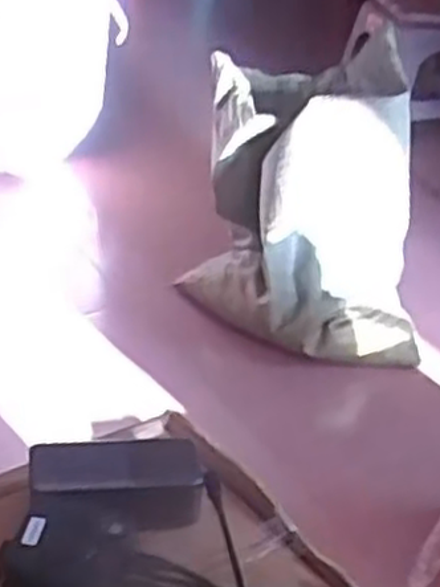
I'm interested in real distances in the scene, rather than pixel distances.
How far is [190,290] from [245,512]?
1138 millimetres

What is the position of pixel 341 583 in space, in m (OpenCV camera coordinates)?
(0.089, 0.212, 0.641)

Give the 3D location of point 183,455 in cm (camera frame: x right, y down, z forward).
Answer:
(-2.9, 12.6, 69.9)

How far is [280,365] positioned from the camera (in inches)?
67.80

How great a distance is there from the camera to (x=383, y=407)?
5.460ft

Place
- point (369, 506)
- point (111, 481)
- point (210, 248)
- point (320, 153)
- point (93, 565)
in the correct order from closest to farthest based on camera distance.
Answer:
point (93, 565), point (111, 481), point (369, 506), point (320, 153), point (210, 248)

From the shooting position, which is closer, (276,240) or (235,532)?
(235,532)

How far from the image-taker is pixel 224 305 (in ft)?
5.71

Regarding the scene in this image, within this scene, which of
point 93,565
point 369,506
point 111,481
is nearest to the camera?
point 93,565

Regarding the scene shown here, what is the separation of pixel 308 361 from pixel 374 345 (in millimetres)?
126

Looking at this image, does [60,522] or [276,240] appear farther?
[276,240]

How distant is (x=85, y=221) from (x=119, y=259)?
0.12 meters

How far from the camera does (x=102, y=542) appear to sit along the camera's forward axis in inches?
24.11

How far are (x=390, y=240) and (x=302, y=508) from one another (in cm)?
52.4

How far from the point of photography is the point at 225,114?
1960 millimetres

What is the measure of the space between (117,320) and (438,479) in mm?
683

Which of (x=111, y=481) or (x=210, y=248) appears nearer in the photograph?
(x=111, y=481)

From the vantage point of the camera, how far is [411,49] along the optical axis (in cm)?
257.5

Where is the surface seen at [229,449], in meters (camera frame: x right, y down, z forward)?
(0.018, 0.284, 1.626)

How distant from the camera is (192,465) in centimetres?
69.0

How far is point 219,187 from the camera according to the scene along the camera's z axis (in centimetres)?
181.0

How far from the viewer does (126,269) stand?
2.19m

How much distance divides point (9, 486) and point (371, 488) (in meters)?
0.98
